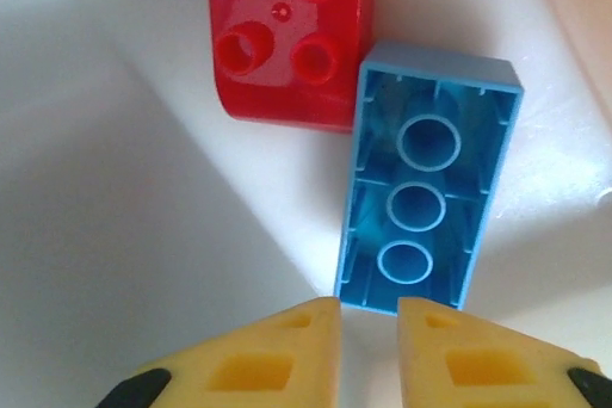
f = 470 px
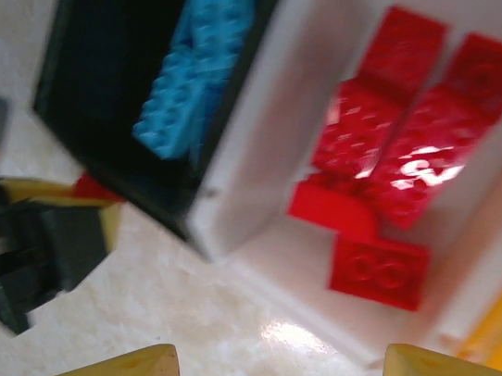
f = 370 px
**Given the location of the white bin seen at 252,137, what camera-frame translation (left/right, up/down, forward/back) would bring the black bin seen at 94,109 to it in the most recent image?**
right 4.2 inches / down 1.4 inches / back 2.8 inches

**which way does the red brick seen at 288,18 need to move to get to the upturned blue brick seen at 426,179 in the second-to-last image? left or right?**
right

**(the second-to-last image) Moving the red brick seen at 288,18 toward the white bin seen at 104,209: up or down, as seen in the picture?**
down

